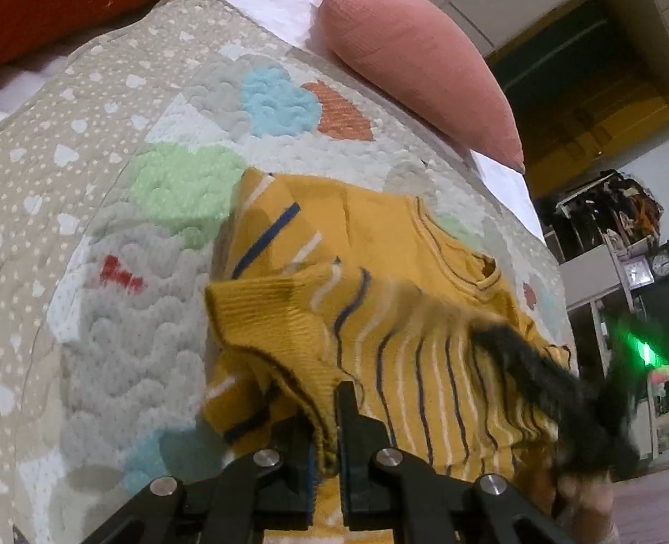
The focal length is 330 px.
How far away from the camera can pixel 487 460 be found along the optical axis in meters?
0.23

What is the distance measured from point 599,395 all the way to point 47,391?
1.075ft

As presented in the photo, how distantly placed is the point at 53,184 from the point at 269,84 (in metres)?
0.22

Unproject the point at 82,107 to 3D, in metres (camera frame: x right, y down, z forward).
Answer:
(-0.168, -0.117, 0.157)

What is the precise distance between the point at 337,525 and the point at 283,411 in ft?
0.24

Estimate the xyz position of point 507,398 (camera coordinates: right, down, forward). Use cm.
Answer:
(15.6, 11.0, 25.5)

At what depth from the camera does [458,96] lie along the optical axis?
1.369ft

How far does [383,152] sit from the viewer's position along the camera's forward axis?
1.179ft

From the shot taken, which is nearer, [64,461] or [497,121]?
[64,461]

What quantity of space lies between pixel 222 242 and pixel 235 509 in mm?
162

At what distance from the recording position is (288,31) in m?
0.42

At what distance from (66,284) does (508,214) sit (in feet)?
2.12

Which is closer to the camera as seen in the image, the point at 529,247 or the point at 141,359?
the point at 141,359

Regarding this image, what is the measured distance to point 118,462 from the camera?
10.7cm

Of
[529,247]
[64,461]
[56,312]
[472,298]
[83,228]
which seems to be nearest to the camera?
[64,461]

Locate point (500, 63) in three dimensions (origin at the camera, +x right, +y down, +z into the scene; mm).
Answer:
(1482, -1915, 2309)

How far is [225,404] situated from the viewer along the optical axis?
0.13m

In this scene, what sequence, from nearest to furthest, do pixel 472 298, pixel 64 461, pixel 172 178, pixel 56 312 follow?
1. pixel 64 461
2. pixel 56 312
3. pixel 172 178
4. pixel 472 298

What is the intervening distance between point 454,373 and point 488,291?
15.2 centimetres

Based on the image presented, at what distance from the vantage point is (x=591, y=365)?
135.1cm

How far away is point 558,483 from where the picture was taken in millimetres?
183

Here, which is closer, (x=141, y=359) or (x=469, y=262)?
(x=141, y=359)

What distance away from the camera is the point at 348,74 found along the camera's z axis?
41.8cm
